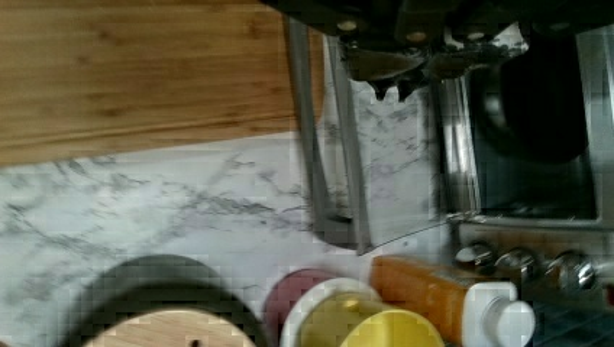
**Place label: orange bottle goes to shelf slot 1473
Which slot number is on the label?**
Slot 1473

**depth of pixel <220, 201>
(in millimeters) Tell me briefly.**
461 millimetres, roughly.

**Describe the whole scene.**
A marble-patterned surface has a wooden board at the upper left and a long grey tong-like object beside it. Along the bottom are a dark round item with a pale wooden-looking disc, some maroon, white and yellow round items, and an orange bottle with a white cap. On the right is a metal-edged appliance with shiny knobs, and dark gripper parts reach in from the top.

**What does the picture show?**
A blurry close view of a marble-patterned counter with a wooden board, a grey tong-like object, stacked colourful round items, an orange bottle with a white cap, and what looks like a stove with knobs.

**Compute the depth of the bottle at <442, 297> in camera coordinates. (in millimeters) Answer in a sentence.**
The depth is 404 millimetres.

**Camera distance of pixel <81, 140>? (in millimeters) Tell me briefly.**
Close to 400 millimetres.

**Who is nearer to the camera, pixel <118, 279> or pixel <413, 282>? Tell me briefly.**
Looks like pixel <118, 279>.

